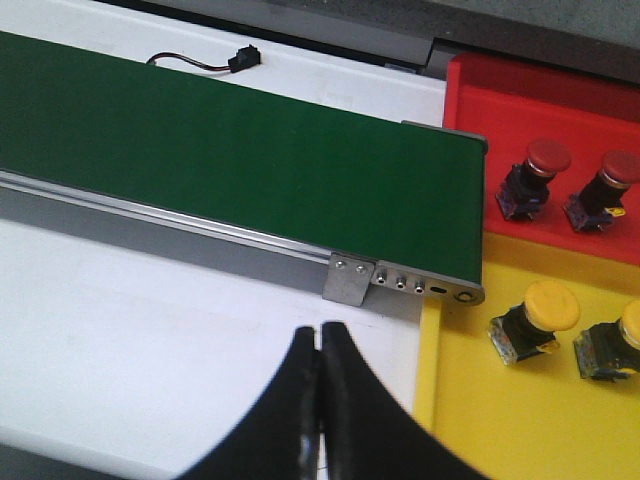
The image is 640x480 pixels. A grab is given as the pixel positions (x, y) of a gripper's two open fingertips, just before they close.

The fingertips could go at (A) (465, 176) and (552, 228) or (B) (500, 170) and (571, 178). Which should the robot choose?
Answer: B

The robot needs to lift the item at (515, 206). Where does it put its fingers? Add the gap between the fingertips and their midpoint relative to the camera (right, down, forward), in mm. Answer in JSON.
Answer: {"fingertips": [[505, 159], [566, 192]], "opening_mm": 58, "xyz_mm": [196, -47, 444]}

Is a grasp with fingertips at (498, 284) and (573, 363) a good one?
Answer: Yes

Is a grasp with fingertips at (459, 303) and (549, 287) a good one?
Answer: No

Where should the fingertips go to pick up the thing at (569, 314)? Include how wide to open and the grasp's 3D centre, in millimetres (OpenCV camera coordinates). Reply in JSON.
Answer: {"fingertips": [[501, 293], [568, 353]], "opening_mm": 59, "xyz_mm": [159, 68, 362]}

